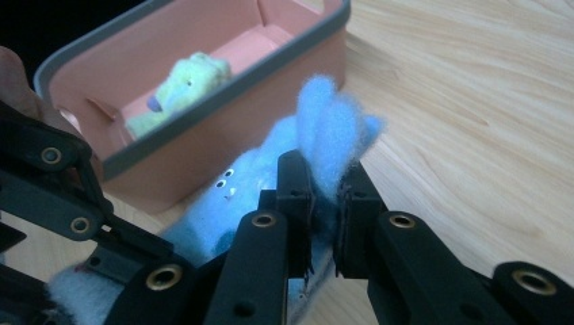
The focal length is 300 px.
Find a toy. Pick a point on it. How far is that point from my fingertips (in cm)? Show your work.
Where the fingertips would meet: pixel (309, 179), depth ≈ 11.2 cm
Toy: pixel (199, 72), depth ≈ 28.2 cm
Ahead = object depth − fingertip depth = 28.2 − 11.2 = 17.0 cm
Right of the fingertips ≈ -9.2 cm
Down from the fingertips ≈ -9.3 cm
Total distance = √(ahead² + right² + down²) = √(17.0² + (-9.2)² + (-9.3)²) = 21.5 cm
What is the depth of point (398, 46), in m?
0.321
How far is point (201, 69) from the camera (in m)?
0.283
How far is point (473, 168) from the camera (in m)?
0.228
